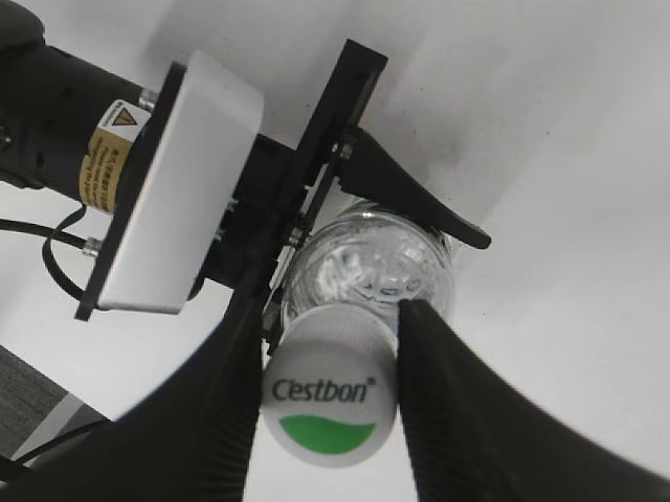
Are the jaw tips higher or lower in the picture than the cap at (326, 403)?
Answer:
higher
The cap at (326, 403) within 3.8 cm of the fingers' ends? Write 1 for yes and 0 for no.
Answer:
1
